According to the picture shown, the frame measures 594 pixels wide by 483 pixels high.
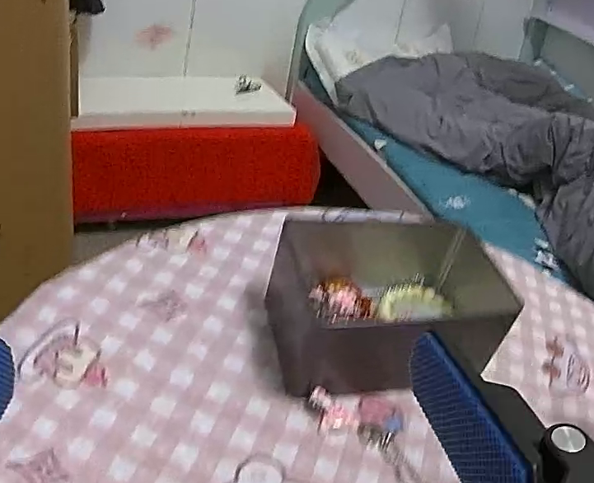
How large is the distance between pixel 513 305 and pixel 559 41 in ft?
6.991

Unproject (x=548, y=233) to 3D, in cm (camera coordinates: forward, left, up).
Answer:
(112.0, -60.7, 0.7)

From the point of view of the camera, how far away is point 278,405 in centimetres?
28.9

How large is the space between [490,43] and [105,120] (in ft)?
5.346

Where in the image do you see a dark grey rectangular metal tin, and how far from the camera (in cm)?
(341, 354), 27.3 cm

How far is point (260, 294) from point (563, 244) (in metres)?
0.913

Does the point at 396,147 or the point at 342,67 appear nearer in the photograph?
the point at 396,147

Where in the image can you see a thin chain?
(397, 463)

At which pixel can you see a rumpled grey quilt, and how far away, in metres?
(522, 131), 1.195 metres

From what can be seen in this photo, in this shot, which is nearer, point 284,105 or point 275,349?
point 275,349

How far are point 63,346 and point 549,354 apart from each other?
1.165ft

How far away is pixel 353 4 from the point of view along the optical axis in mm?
1640

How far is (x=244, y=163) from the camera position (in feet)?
4.763

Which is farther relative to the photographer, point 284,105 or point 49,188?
point 284,105

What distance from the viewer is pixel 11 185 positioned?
857 millimetres

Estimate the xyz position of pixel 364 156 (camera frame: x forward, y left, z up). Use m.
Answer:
(1.367, -0.187, 0.228)

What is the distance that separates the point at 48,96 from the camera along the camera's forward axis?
78.8cm

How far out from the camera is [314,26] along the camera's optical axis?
5.280 feet

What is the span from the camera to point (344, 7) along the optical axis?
64.18 inches

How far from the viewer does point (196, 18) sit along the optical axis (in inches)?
58.23
